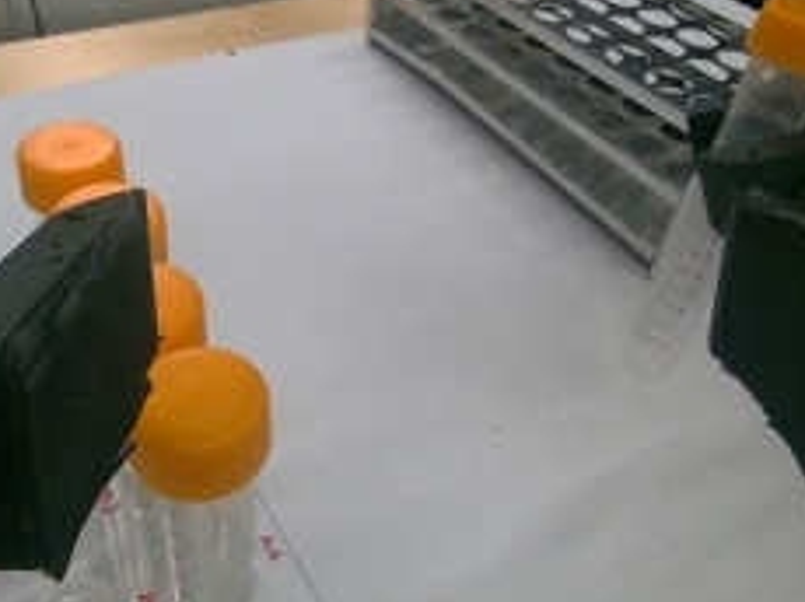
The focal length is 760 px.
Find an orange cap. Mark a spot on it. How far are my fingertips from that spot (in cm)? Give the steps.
Where the fingertips would meet: pixel (424, 237), depth ≈ 11.2 cm
Orange cap: pixel (201, 456), depth ≈ 10.4 cm
Forward = object depth − fingertip depth = 10.4 − 11.2 = -0.8 cm
Right of the fingertips ≈ -3.1 cm
Down from the fingertips ≈ 3.0 cm
Distance = √(forward² + right² + down²) = √((-0.8)² + (-3.1)² + 3.0²) = 4.4 cm
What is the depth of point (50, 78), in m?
0.45
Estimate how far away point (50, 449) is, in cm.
6.9
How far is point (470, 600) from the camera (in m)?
0.21
